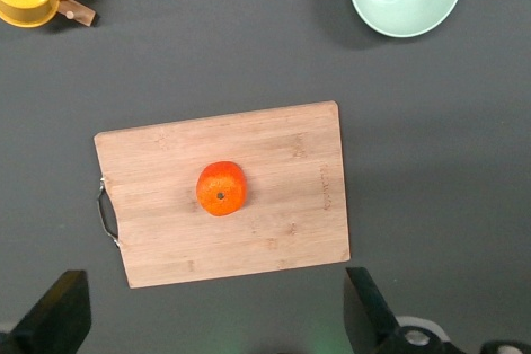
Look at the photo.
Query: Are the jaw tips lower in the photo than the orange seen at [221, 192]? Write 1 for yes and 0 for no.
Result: 1.
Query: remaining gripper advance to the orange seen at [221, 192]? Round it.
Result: 39 centimetres in the pointing direction.
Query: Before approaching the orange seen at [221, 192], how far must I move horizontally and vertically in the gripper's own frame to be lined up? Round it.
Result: Shift 2 centimetres left and 5 centimetres down.
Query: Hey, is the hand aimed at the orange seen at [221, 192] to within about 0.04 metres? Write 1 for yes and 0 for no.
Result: 0
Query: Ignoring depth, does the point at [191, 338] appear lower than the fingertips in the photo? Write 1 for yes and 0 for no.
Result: 1.
